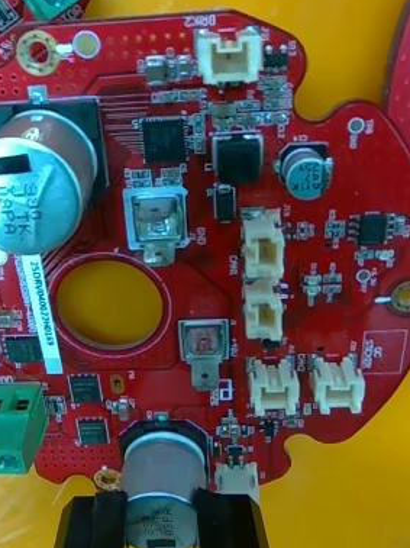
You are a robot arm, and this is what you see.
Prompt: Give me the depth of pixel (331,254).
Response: 9.7 centimeters

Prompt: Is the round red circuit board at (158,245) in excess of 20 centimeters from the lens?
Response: no

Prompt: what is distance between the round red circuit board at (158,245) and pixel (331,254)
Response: 2.9 centimeters

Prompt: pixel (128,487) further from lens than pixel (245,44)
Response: yes

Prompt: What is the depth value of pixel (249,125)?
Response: 8.6 centimeters

